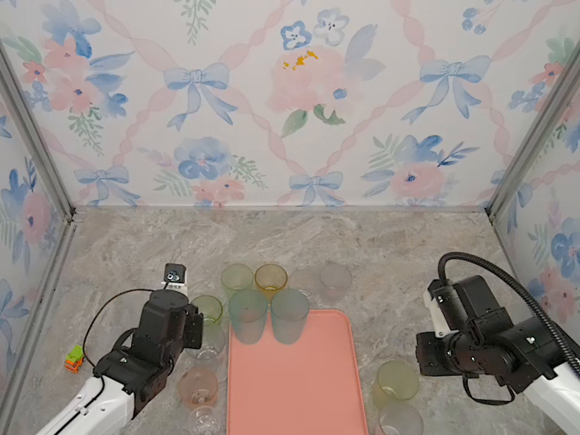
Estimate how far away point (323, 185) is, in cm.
123.2
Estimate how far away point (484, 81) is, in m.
1.001
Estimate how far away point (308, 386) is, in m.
0.911
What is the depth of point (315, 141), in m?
1.118
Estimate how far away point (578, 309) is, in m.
0.962
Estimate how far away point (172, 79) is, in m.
0.996
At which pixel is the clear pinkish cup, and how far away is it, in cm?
(399, 427), 86.1 cm
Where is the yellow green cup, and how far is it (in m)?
(390, 386), 0.911 m
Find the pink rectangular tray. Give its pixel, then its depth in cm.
(296, 426), 85.8 cm
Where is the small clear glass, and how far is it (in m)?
(204, 424), 0.867 m
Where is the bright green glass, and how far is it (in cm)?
(211, 305), 96.5 cm
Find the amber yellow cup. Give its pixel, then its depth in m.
(272, 273), 1.027 m
